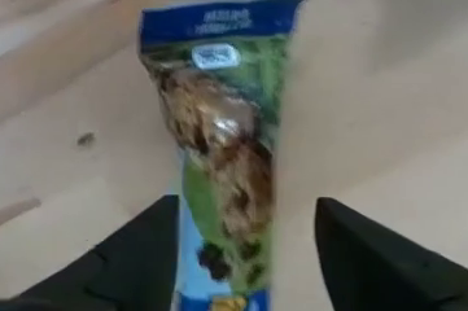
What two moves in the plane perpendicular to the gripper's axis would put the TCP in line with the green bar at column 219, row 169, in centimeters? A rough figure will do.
1 cm left, 2 cm up.

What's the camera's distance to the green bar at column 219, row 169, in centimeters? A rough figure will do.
10 cm.

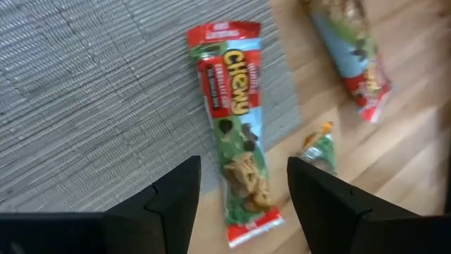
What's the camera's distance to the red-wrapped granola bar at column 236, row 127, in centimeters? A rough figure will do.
12 cm.

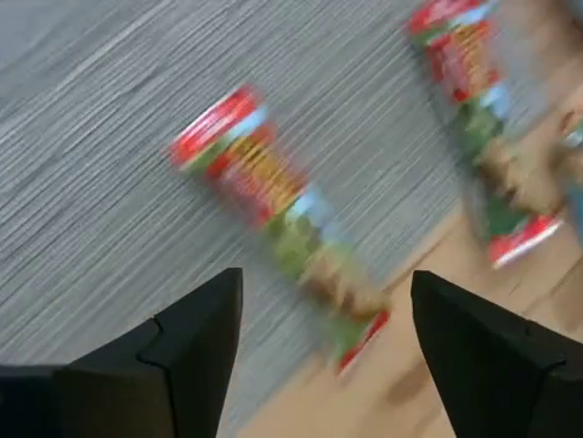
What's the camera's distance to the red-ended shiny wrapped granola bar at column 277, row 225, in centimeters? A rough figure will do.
16 cm.

